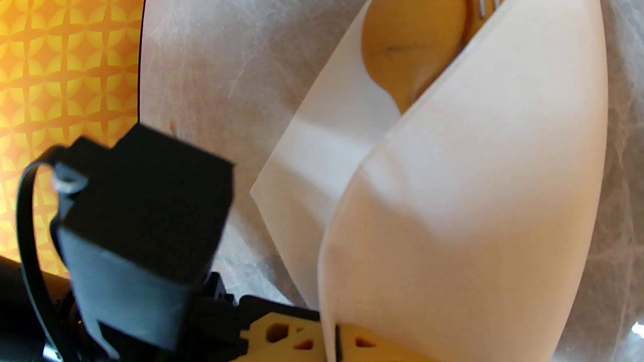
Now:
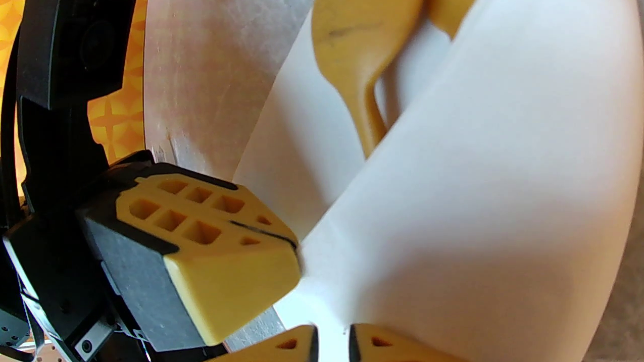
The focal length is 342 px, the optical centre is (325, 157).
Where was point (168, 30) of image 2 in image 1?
[172, 26]
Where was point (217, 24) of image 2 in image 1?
[230, 19]
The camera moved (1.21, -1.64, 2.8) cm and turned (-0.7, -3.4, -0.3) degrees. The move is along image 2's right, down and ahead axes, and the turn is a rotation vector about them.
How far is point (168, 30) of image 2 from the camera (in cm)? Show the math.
Match in image 1: (172, 26)
Lens distortion: too large to triangulate
Depth ≈ 27.7 cm
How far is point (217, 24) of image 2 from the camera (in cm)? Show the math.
Match in image 1: (230, 19)
Lens distortion: too large to triangulate
Depth ≈ 17.3 cm
